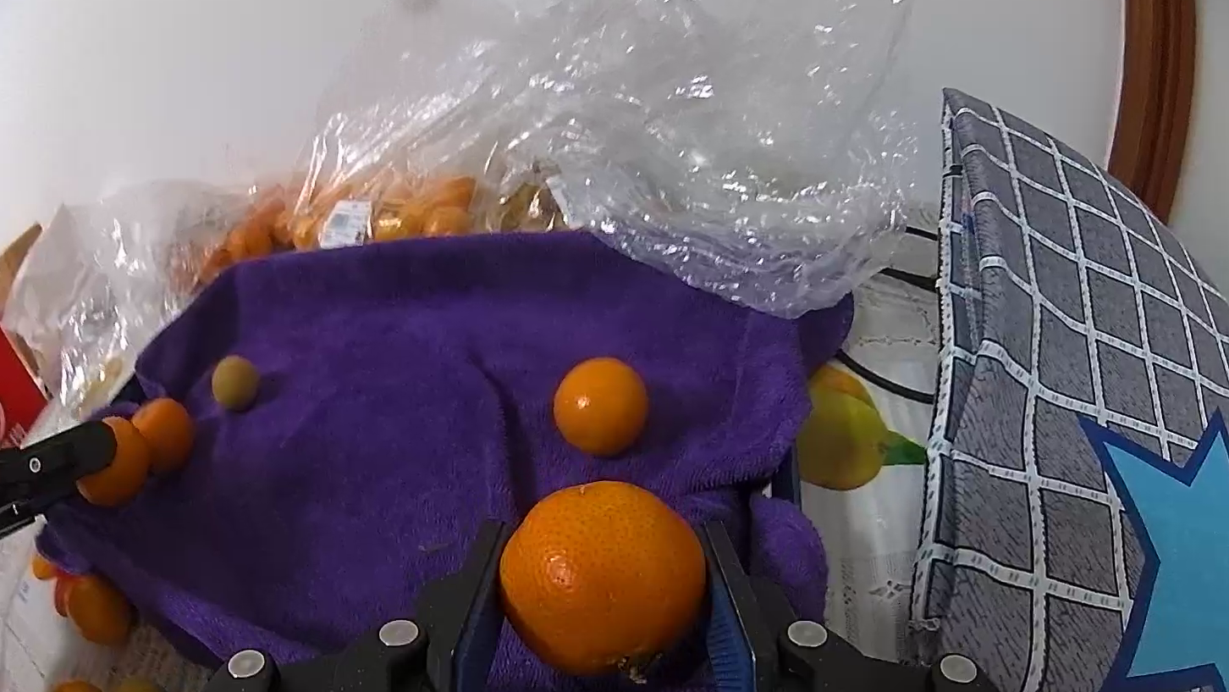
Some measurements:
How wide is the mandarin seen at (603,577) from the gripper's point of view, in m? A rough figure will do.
The real-world width of the mandarin seen at (603,577) is close to 0.04 metres.
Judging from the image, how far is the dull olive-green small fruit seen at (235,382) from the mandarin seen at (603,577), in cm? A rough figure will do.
Taking depth into account, the dull olive-green small fruit seen at (235,382) and the mandarin seen at (603,577) are 22 centimetres apart.
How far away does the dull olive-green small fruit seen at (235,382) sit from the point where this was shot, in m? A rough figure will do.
The estimated depth of the dull olive-green small fruit seen at (235,382) from the camera is 0.21 metres.
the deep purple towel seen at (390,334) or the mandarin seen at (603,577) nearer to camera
Looking at the deep purple towel seen at (390,334) and the mandarin seen at (603,577), what sits nearer the lens is the mandarin.
